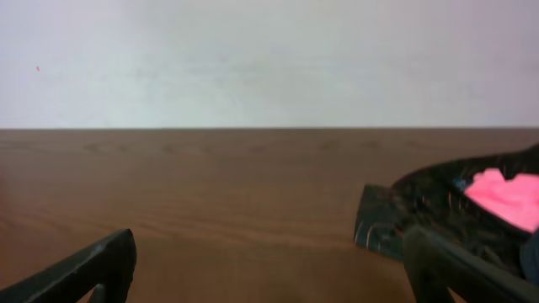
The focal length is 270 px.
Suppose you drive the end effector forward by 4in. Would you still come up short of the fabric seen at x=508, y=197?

yes

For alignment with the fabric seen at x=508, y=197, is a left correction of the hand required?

no

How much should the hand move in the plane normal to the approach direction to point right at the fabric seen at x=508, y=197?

right by 12.3in and down by 5.1in

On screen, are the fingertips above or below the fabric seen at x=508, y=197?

below

